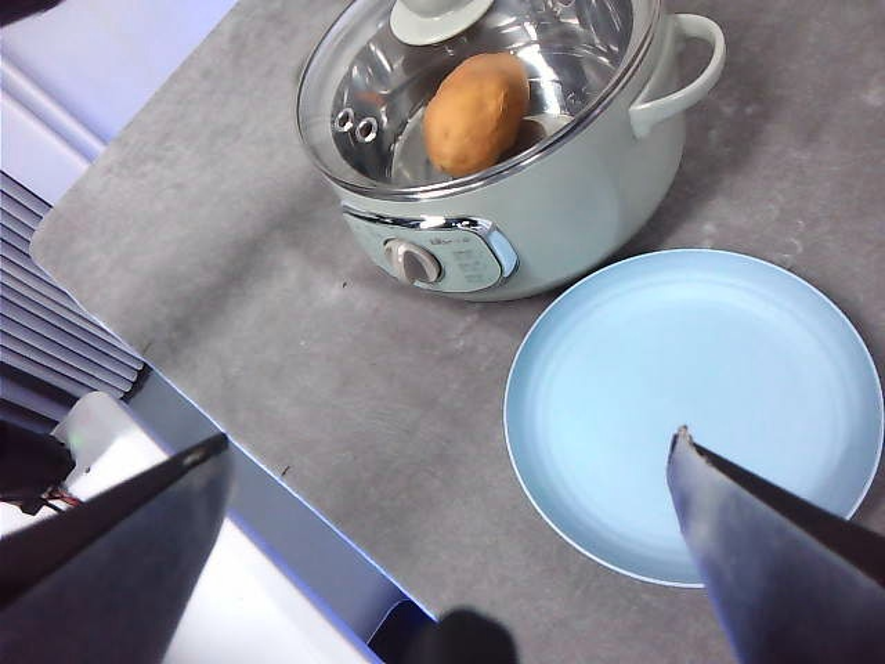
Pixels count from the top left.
the plate at pixel (690, 403) horizontal side vs hand = right
the plate at pixel (690, 403) depth value = 14.6 inches
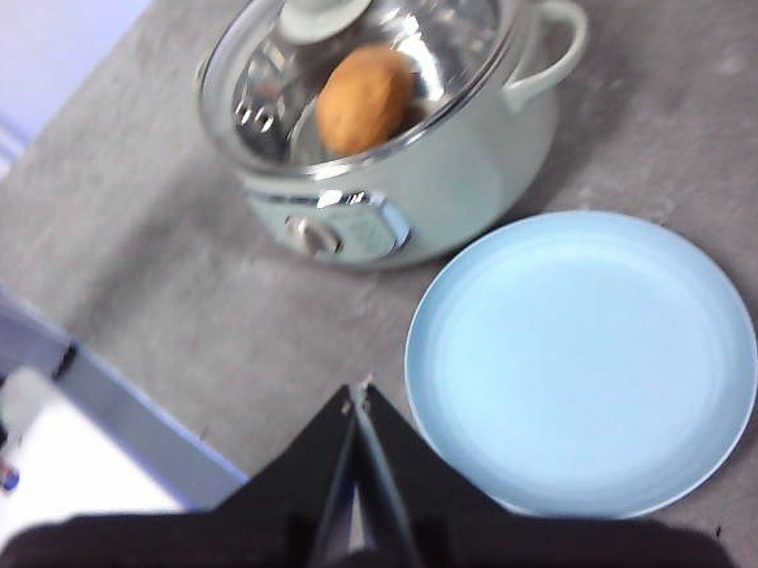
the light-blue plate at pixel (581, 359) horizontal side vs hand = right
the light-blue plate at pixel (581, 359) depth value = 14.6 inches
